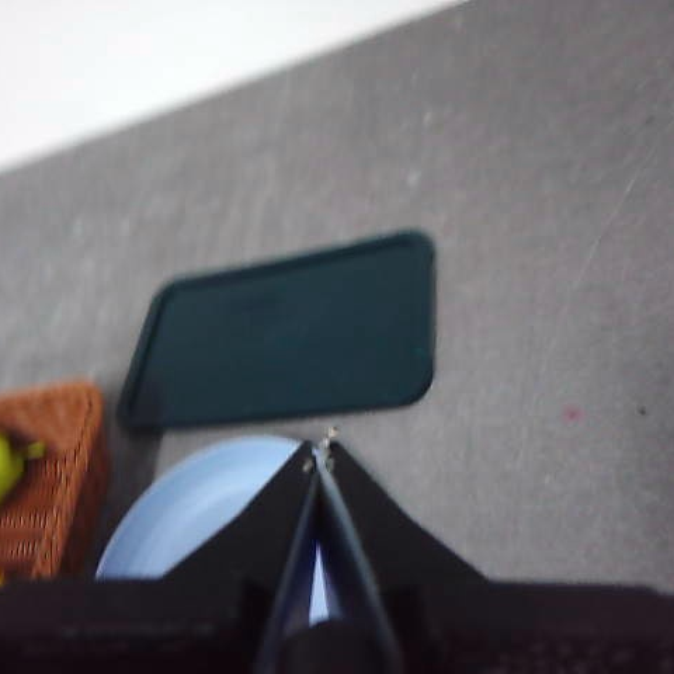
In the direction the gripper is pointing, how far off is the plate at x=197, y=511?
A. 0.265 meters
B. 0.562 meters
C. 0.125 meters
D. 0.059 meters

A. 0.265 meters

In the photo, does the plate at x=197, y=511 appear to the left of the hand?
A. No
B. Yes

B. Yes

